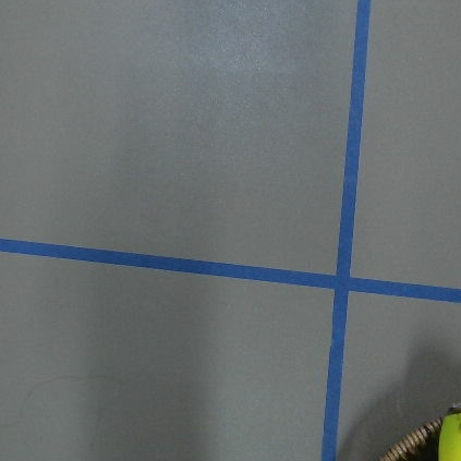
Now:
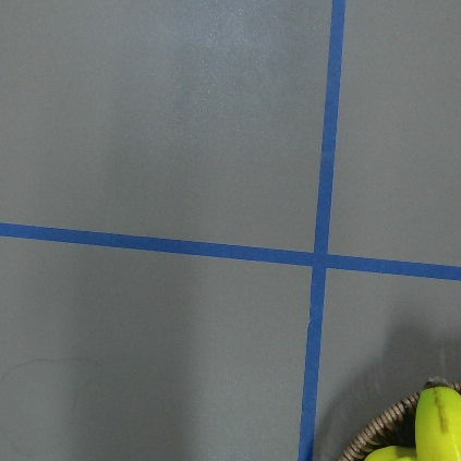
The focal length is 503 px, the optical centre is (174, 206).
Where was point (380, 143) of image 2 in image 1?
[403, 168]
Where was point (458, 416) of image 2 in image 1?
out of view
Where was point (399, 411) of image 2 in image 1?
[422, 435]
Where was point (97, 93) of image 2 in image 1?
[123, 115]
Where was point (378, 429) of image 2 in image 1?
[401, 453]
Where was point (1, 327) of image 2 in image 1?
[27, 344]
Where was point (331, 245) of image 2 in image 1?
[354, 268]
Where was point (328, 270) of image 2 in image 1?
[351, 293]
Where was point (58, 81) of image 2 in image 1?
[85, 103]
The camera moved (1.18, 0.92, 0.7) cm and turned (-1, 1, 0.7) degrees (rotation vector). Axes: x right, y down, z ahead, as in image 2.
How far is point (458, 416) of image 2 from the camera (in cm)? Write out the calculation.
Same point in image 1: out of view, so can't triangulate
Depth by eye ≈ 27.4 cm
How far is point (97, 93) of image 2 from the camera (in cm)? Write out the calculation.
Same point in image 1: (123, 115)
Lens distortion: small
Corrected for the turn = (123, 115) rotated by (1, -1, -0.7) degrees = (113, 106)
Disparity in x = 113 - 97 = 16 px
Pixels from centre = 113 - 174 = -61 px
Depth = (focal length × move right - pixels from centre × move ahead) / disparity = (503 × 1.18 - (-61) × 0.7) / 16 = (593.54 - (-42.7)) / 16 = 636.24 / 16 = 39.8 cm
